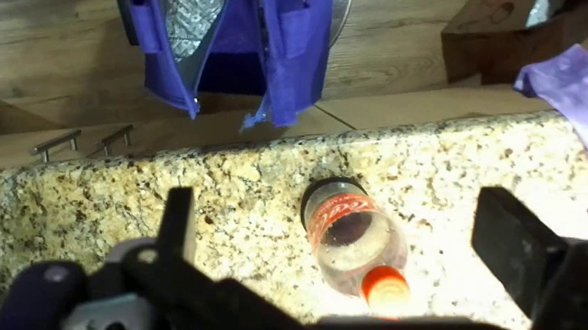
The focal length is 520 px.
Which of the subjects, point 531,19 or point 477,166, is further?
point 531,19

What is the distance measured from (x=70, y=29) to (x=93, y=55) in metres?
0.085

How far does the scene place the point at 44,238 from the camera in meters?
0.532

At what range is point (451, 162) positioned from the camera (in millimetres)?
556

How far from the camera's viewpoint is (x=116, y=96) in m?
1.334

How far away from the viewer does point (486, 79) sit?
1320 millimetres

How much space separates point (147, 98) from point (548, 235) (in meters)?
1.306

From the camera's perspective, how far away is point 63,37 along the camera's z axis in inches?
50.83

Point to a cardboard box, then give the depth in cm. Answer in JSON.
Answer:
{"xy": [522, 13], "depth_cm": 110.3}

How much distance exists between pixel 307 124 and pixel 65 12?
957mm

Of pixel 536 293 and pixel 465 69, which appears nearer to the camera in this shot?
pixel 536 293

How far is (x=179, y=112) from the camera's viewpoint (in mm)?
1352

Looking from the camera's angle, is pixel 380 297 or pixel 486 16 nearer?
pixel 380 297

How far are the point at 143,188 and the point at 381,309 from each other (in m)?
0.300

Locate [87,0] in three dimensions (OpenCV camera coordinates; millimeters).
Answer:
(-532, -425, 1283)

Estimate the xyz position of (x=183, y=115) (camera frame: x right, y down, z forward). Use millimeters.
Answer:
(-293, -133, 1347)

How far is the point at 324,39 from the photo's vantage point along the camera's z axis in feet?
2.173

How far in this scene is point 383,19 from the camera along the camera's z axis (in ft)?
4.536
